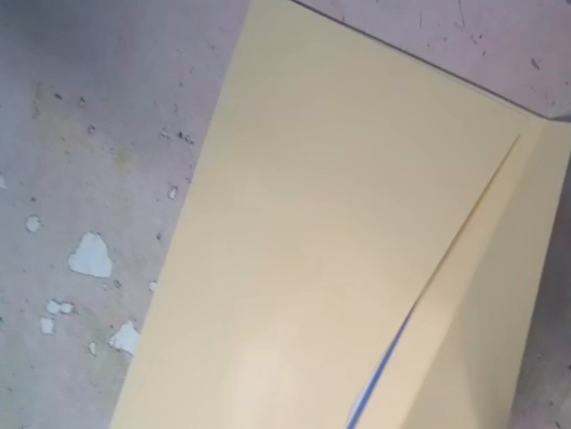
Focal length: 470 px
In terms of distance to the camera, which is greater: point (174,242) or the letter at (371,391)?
Point (174,242)

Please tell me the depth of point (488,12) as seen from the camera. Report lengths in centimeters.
15.2 centimeters

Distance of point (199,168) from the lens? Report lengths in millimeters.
196 millimeters

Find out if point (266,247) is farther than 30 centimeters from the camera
No

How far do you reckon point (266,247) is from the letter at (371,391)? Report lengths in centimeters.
6.1 centimeters

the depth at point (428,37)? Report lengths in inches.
6.3 inches

